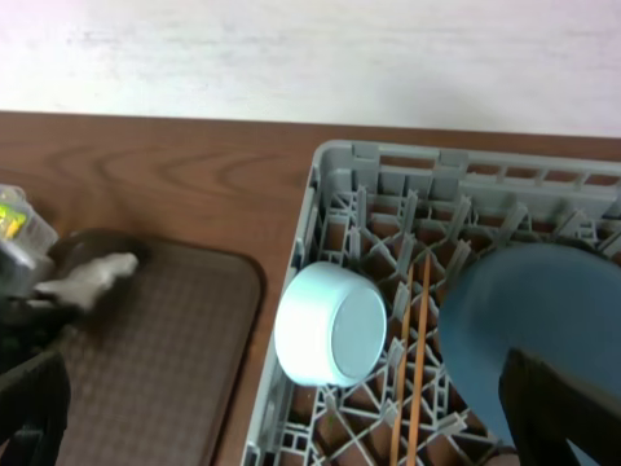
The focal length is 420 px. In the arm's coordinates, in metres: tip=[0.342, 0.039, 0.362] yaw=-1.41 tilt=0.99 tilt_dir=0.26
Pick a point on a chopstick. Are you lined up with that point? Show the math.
Chopstick: at (408, 312)
Where the gripper would land if it went straight down: below the picture
Offset right in the picture ≈ 0.079 m
Offset up in the picture ≈ 0.145 m
Picture right, in the arm's axes = (cos(yaw), sin(yaw)) = (cos(-1.41), sin(-1.41)) = (0.160, -0.987)
Picture up, in the arm's axes = (-sin(yaw), cos(yaw)) = (0.987, 0.160)
Move = offset right × picture right + offset up × picture up = 0.079 × (0.160, -0.987) + 0.145 × (0.987, 0.160) = (0.156, -0.055) m
New position = tip + move = (0.342, 0.039) + (0.156, -0.055) = (0.498, -0.016) m
Distance to move = √(0.156² + (-0.055)²) = 0.165 m
Lined up (within 0.02 m)? 0.165 ≥ 0.02, so no
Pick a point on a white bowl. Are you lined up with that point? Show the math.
White bowl: at (330, 324)
Where the gripper would land if it went straight down: below the picture
Offset right in the picture ≈ 0.000 m
Offset up in the picture ≈ 0.099 m
Picture right, in the arm's axes = (cos(yaw), sin(yaw)) = (cos(-1.41), sin(-1.41)) = (0.160, -0.987)
Picture up, in the arm's axes = (-sin(yaw), cos(yaw)) = (0.987, 0.160)
Move = offset right × picture right + offset up × picture up = 0.000 × (0.160, -0.987) + 0.099 × (0.987, 0.160) = (0.098, 0.016) m
New position = tip + move = (0.342, 0.039) + (0.098, 0.016) = (0.440, 0.055) m
Distance to move = √(0.098² + 0.016²) = 0.099 m
Lined up (within 0.02 m)? 0.099 ≥ 0.02, so no
